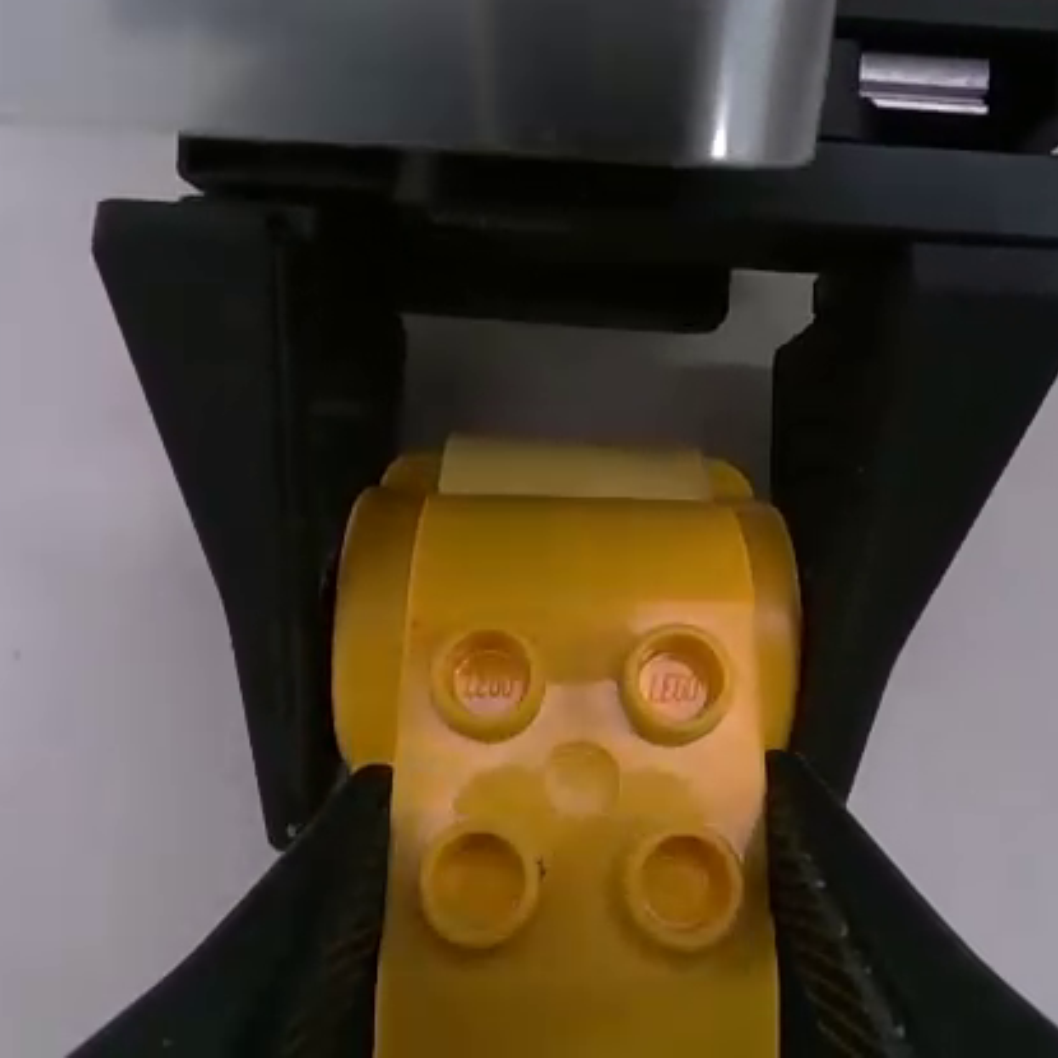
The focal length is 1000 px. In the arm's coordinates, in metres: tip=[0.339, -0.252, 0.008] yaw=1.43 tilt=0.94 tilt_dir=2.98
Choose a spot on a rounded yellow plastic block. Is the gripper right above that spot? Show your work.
Rounded yellow plastic block: pixel (564, 664)
Going straight down, the gripper lands at: (577, 816)
Offset right in the picture ≈ -0.002 m
Offset up in the picture ≈ 0.011 m
Picture right, in the arm's axes = (cos(yaw), sin(yaw)) = (cos(1.43), sin(1.43)) = (0.140, 0.990)
Picture up, in the arm's axes = (-sin(yaw), cos(yaw)) = (-0.990, 0.140)
Move = offset right × picture right + offset up × picture up = -0.002 × (0.140, 0.990) + 0.011 × (-0.990, 0.140) = (-0.011, 0.000) m
Goal = tip + move = (0.339, -0.252) + (-0.011, 0.000) = (0.328, -0.252) m
Distance to move = √((-0.011)² + 0.000²) = 0.011 m
Lined up (within 0.02 m)? 0.011 < 0.02, so yes
